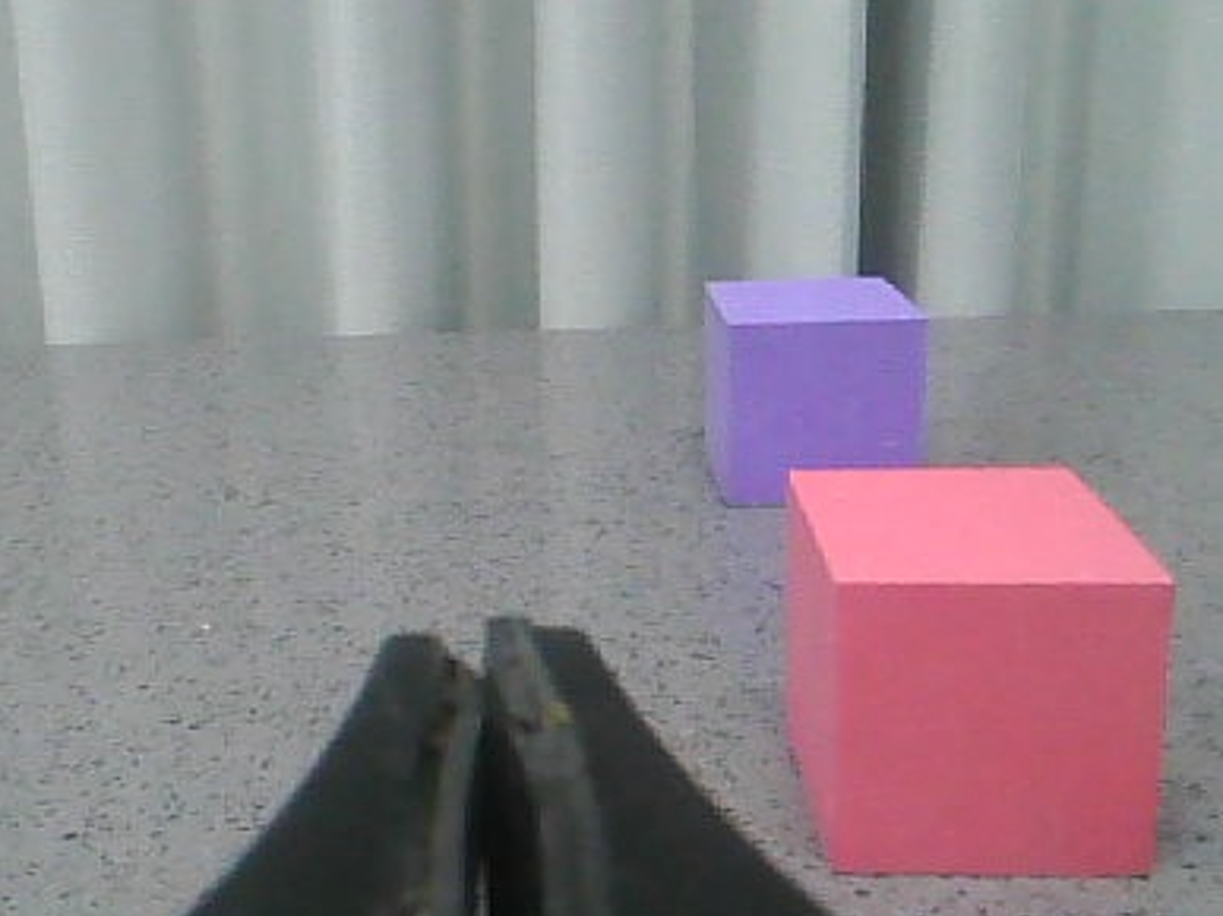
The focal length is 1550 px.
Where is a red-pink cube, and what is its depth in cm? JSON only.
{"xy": [974, 623], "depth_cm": 28.2}
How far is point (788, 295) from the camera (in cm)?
50.4
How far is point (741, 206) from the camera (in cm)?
72.5
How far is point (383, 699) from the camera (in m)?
0.107
